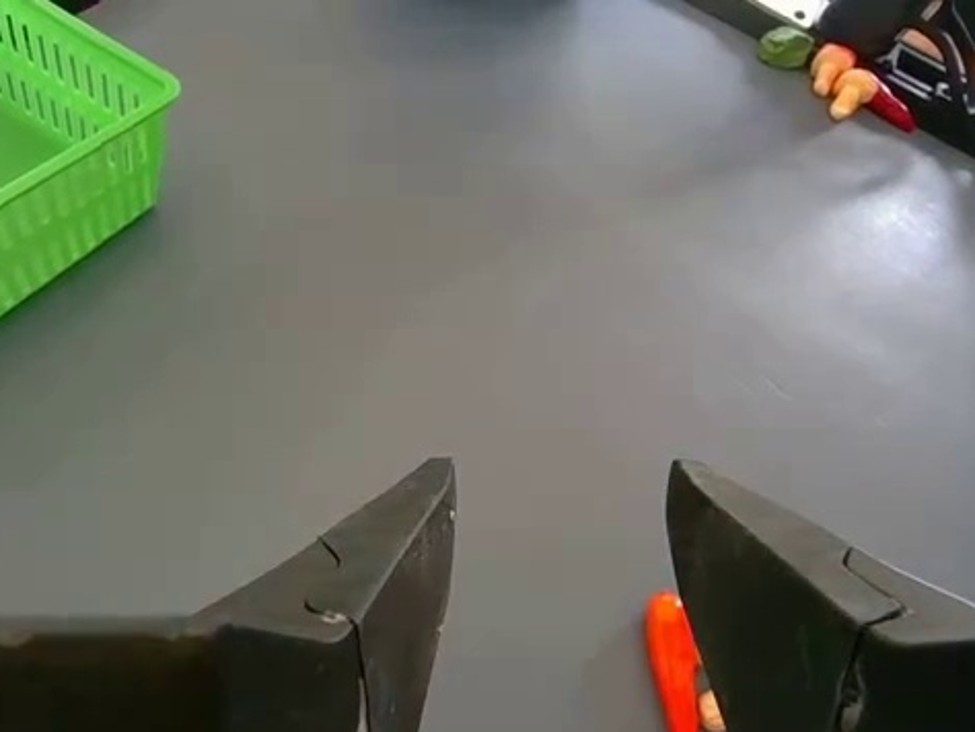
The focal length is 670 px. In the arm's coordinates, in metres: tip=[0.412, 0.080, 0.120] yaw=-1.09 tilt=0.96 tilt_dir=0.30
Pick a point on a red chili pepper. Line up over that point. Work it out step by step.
Red chili pepper: at (675, 659)
Where the gripper would land: (437, 651)
Offset right in the image: about 0.078 m
Offset up in the image: about 0.000 m
Image right, in the arm's axes = (cos(yaw), sin(yaw)) = (cos(-1.09), sin(-1.09)) = (0.462, -0.887)
Image up, in the arm's axes = (-sin(yaw), cos(yaw)) = (0.887, 0.462)
Move = offset right * image right + offset up * image up = 0.078 * (0.462, -0.887) + 0.000 * (0.887, 0.462) = (0.036, -0.069) m
Goal = tip + move = (0.412, 0.080) + (0.036, -0.069) = (0.448, 0.011) m
Length of the move = sqrt(0.036^2 + (-0.069)^2) = 0.078 m
Already lined up (within 0.02 m)? 0.078 >= 0.02, so no
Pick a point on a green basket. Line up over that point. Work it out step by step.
Green basket: at (5, 110)
Where the gripper would land: (437, 651)
Offset right in the image: about -0.193 m
Offset up in the image: about 0.197 m
Image right, in the arm's axes = (cos(yaw), sin(yaw)) = (cos(-1.09), sin(-1.09)) = (0.462, -0.887)
Image up, in the arm's axes = (-sin(yaw), cos(yaw)) = (0.887, 0.462)
Move = offset right * image right + offset up * image up = -0.193 * (0.462, -0.887) + 0.197 * (0.887, 0.462) = (0.086, 0.262) m
Goal = tip + move = (0.412, 0.080) + (0.086, 0.262) = (0.498, 0.342) m
Length of the move = sqrt(0.086^2 + 0.262^2) = 0.276 m
Already lined up (within 0.02 m)? 0.276 >= 0.02, so no
